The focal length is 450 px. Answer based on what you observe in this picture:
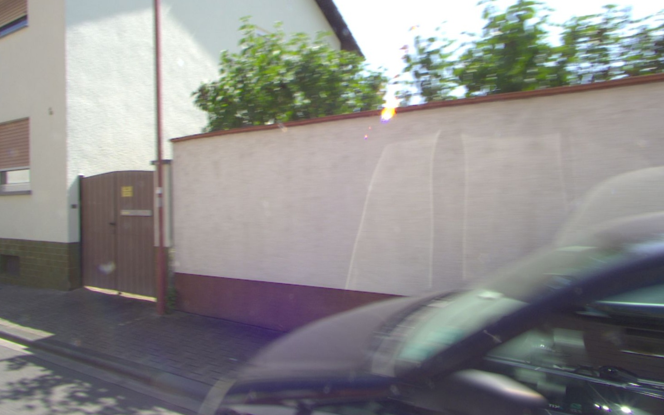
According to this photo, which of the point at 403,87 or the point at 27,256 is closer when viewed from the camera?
the point at 403,87

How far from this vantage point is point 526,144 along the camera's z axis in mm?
3694

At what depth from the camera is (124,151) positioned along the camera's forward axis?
799cm

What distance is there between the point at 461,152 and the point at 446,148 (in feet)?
0.46

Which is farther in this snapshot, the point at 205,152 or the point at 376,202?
the point at 205,152

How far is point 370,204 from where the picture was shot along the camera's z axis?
4418 mm

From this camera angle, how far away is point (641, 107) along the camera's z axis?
329 cm

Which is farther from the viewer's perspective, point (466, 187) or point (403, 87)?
point (403, 87)

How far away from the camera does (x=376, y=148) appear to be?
4.38 m

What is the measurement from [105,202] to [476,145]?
225 inches

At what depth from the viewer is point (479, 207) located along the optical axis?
3.89m

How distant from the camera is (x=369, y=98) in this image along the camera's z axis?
5555 mm

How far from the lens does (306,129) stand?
4.81 meters

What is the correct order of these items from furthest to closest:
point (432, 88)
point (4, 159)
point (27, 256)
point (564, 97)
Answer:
point (4, 159), point (27, 256), point (432, 88), point (564, 97)

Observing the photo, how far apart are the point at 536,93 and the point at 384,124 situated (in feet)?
4.49

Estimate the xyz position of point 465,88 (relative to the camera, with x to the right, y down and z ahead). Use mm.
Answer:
(1223, -1052, 4081)

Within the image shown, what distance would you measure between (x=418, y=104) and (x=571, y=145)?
141 cm

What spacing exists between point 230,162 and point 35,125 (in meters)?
4.67

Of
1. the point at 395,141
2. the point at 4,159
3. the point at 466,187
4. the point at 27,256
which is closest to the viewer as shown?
the point at 466,187

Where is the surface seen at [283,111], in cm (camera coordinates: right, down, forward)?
(-59, -113, 541)

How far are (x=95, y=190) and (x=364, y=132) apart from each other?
4941 mm

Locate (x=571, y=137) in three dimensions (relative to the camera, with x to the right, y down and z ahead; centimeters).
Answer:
(189, -53, 351)

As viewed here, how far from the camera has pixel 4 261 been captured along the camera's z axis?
27.8ft
